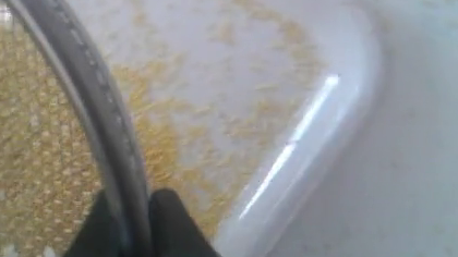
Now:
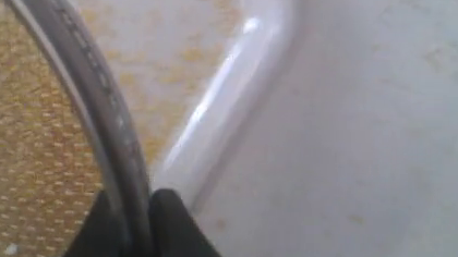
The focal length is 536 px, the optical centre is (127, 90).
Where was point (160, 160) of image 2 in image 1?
[229, 218]
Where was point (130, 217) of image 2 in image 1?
on the gripper
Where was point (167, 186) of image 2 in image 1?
[239, 245]
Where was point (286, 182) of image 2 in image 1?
[370, 245]
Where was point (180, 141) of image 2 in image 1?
[253, 197]
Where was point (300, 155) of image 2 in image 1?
[386, 216]
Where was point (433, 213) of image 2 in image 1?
out of view
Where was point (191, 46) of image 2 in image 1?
[265, 97]
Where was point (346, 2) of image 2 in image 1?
[436, 53]
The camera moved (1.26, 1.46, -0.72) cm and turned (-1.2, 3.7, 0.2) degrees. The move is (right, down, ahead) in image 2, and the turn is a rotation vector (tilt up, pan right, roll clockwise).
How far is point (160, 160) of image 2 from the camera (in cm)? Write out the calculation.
In image 1: (229, 218)
Lens distortion: small
Without the rotation = (229, 218) rotated by (1.2, -3.7, -0.2) degrees = (194, 205)
Parallax in y = 205 − 160 = 45 px
Pixels from centre = 205 − 90 = 115 px
Depth = (focal length × move down − pixels from centre × move ahead) / parallax = (536 × 1.46 − 115 × (-0.72)) / 45 = (782.56 − (-82.8)) / 45 = 865.36 / 45 = 19.2 cm
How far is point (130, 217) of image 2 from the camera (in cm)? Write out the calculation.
In image 1: it moves with the camera, so can't triangulate
Estimated depth ≈ 9.5 cm
